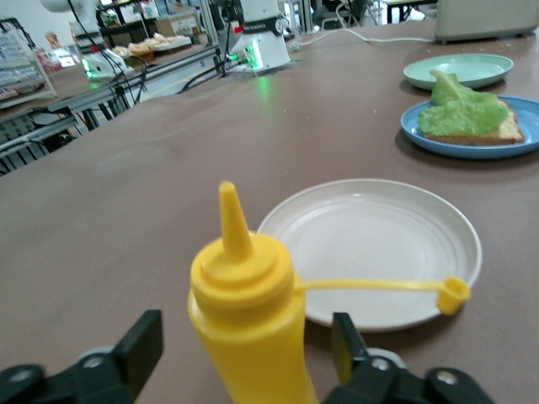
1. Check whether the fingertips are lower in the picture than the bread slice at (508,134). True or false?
True.
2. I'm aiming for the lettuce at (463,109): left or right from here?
right
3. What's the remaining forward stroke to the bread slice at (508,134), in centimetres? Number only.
26.4
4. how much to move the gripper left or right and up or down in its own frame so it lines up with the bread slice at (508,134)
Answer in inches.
12.5 to the right / 4.7 up
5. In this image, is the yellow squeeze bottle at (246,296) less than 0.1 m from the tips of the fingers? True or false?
True.
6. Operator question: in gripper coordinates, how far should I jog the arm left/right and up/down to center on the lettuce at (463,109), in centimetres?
28.1 to the right / 15.6 up
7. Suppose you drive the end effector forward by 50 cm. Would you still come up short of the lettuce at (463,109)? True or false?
False.
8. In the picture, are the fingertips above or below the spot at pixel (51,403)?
Above.
